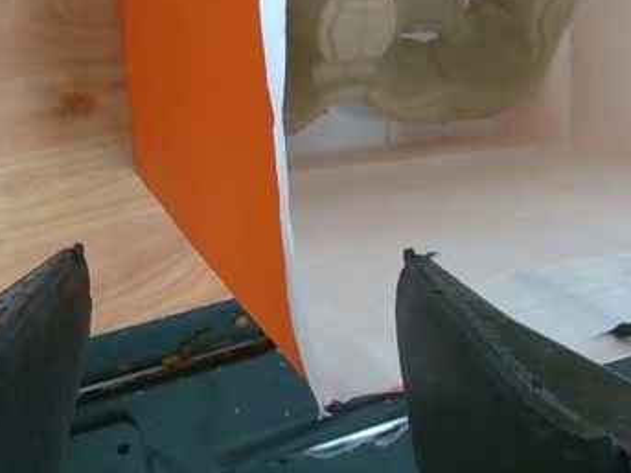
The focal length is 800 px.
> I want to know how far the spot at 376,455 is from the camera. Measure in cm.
47
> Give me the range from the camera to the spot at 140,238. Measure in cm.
40
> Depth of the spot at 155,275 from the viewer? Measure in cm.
40
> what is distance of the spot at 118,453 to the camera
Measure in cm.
41
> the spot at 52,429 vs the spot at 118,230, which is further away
spot at 118,230
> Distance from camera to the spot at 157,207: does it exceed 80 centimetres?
nope
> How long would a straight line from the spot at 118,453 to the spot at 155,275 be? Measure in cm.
10
